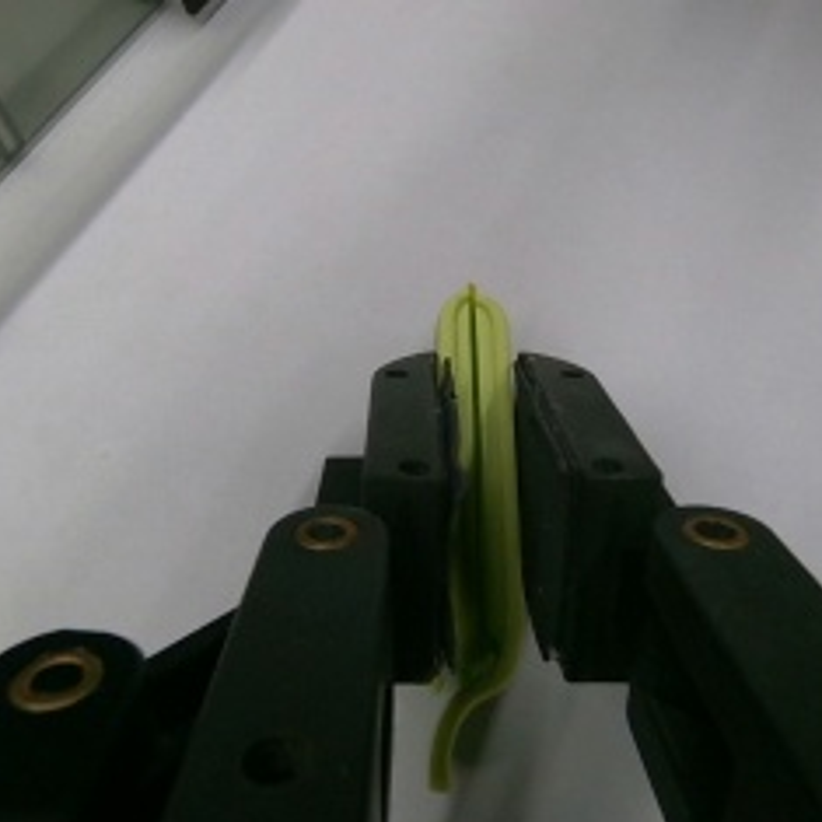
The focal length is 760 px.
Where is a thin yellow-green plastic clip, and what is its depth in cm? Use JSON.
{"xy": [473, 358], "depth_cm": 10.2}
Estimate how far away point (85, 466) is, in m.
0.120
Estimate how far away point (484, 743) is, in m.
0.101
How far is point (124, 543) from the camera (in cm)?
11.5
